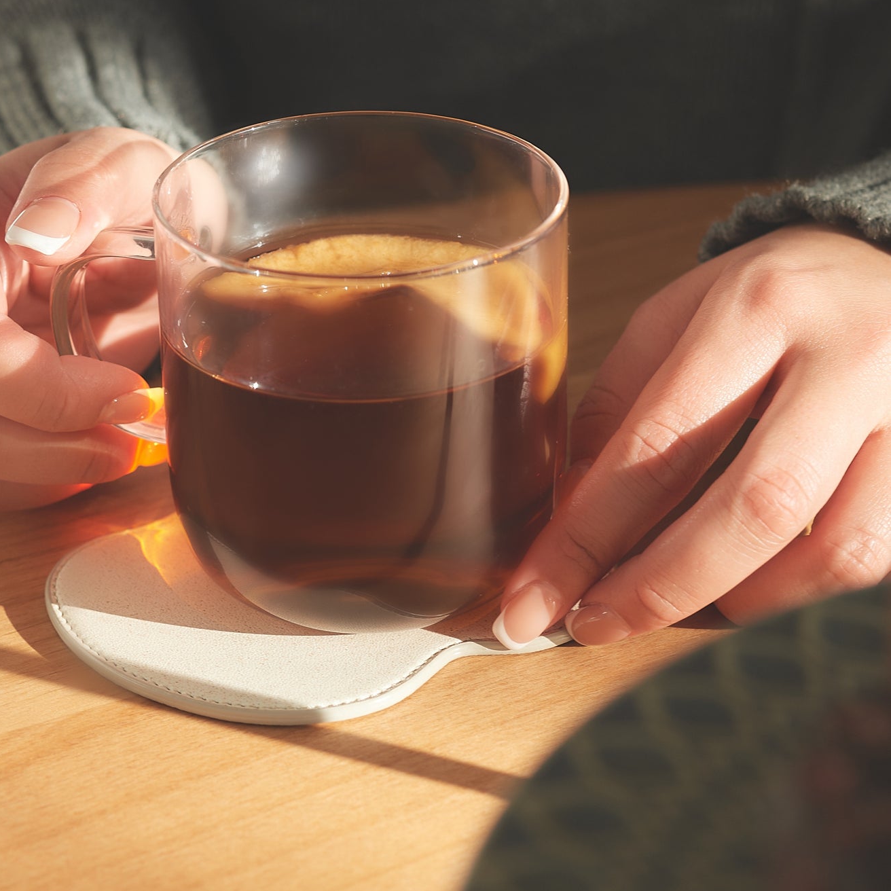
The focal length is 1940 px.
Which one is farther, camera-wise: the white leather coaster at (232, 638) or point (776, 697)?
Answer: white leather coaster at (232, 638)
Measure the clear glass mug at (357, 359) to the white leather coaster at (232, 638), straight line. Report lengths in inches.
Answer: 3.0
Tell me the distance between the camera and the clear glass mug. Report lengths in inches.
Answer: 15.3
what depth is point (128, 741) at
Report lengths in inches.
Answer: 15.8
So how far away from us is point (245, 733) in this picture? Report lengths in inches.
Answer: 15.8
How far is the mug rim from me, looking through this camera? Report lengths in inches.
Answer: 16.1
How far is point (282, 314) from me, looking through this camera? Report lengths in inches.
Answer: 15.5
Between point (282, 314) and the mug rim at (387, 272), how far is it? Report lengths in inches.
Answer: 1.1
